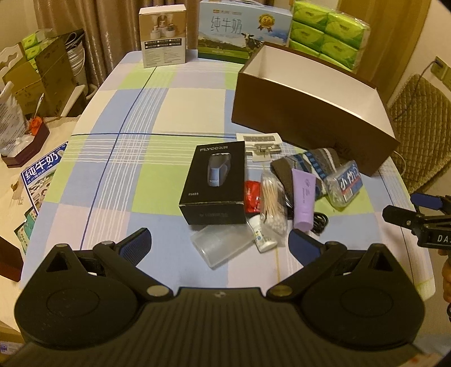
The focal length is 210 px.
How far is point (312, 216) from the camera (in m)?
0.270
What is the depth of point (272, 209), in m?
0.271
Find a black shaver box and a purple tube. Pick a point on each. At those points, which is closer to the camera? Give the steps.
Black shaver box: pixel (216, 183), depth ≈ 26.2 cm
Purple tube: pixel (303, 195), depth ≈ 29.4 cm
Compare the depths: 26.2 < 29.4
Closer: black shaver box
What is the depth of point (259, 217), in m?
0.286
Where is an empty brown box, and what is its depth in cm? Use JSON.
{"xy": [310, 113], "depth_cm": 34.1}
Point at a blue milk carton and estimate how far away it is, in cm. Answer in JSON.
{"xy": [242, 31], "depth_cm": 50.9}
